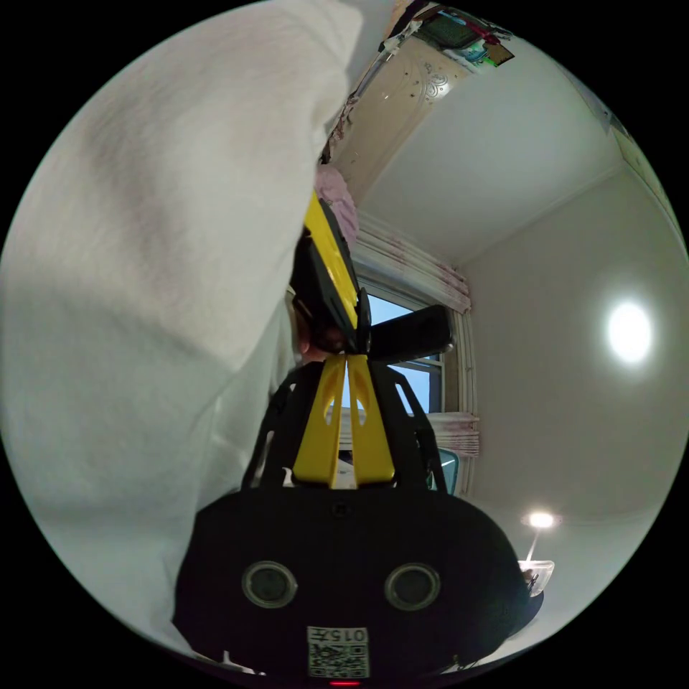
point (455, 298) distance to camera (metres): 3.14
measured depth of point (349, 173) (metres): 2.22
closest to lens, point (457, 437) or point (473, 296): point (457, 437)
